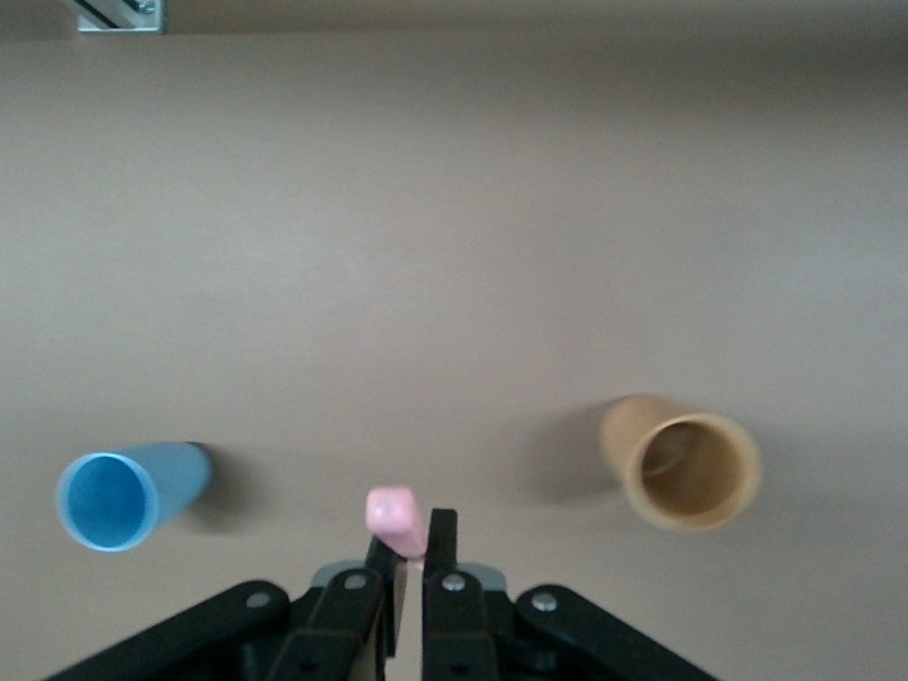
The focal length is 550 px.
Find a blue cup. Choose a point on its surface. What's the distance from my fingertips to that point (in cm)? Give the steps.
Where the fingertips would meet: pixel (421, 542), depth ≈ 16.4 cm
Blue cup: pixel (118, 495), depth ≈ 48.1 cm
Forward = object depth − fingertip depth = 48.1 − 16.4 = 31.7 cm
Right of the fingertips ≈ -28.9 cm
Down from the fingertips ≈ 7.6 cm
Distance = √(forward² + right² + down²) = √(31.7² + (-28.9)² + 7.6²) = 43.6 cm
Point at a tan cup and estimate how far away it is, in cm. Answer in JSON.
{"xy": [685, 461], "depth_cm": 47.0}
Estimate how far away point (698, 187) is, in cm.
48.0
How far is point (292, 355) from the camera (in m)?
0.518
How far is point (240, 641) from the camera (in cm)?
10.1
